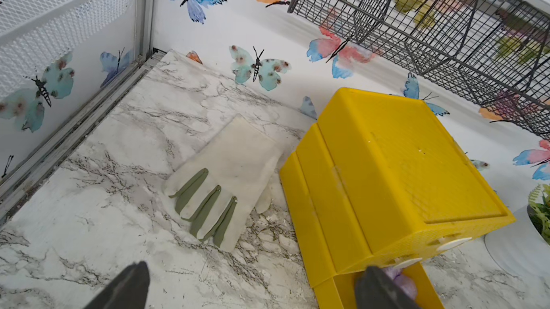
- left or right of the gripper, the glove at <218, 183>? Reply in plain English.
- Compared with the jaws, the glove at <218, 183> is off to the left.
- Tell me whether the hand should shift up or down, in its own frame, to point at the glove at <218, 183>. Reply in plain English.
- In the end effector's frame, the vertical direction toward the glove at <218, 183> is down.
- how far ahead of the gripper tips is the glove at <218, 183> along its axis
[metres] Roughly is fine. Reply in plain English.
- The forward offset of the glove at <218, 183> from the gripper's fingertips along the gripper's pointing direction is 0.31 metres.
